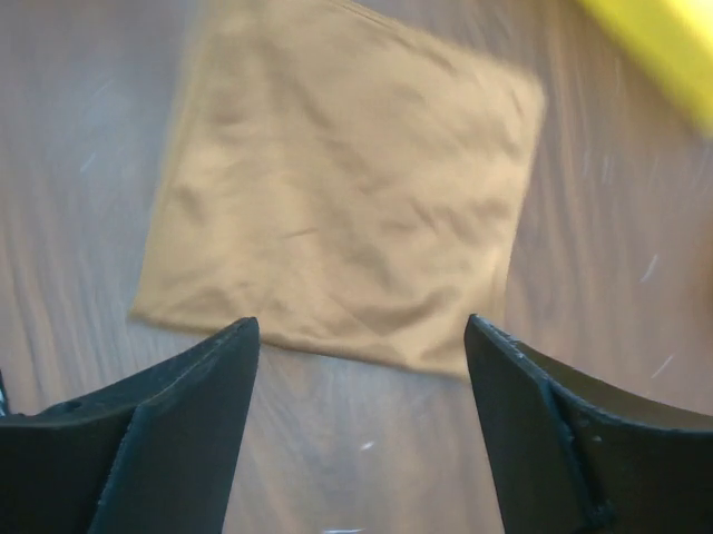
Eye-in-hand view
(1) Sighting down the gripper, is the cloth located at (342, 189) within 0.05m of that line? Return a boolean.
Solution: False
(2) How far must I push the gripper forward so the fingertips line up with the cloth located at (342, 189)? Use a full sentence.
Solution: The fingertips would come level with the cloth located at (342, 189) after a forward move of 15.8cm.
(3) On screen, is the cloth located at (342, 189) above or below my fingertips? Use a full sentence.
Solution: The cloth located at (342, 189) appears above the fingertips in the picture.
